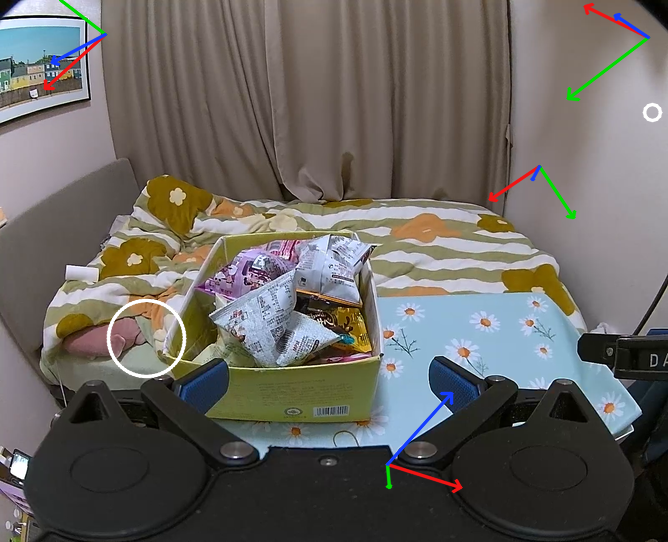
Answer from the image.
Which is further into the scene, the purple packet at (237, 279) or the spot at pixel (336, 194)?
spot at pixel (336, 194)
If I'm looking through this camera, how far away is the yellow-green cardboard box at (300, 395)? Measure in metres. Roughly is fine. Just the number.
0.32
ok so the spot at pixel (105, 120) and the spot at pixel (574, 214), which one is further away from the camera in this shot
spot at pixel (105, 120)
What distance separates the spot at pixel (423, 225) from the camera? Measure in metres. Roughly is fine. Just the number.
1.20
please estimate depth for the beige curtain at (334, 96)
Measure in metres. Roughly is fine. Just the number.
1.24
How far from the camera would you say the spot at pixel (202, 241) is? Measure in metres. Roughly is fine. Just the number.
1.19
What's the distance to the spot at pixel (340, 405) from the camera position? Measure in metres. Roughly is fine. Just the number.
0.34
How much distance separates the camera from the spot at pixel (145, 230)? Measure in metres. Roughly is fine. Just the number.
1.15
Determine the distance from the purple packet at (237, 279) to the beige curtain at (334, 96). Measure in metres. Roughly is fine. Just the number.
1.24
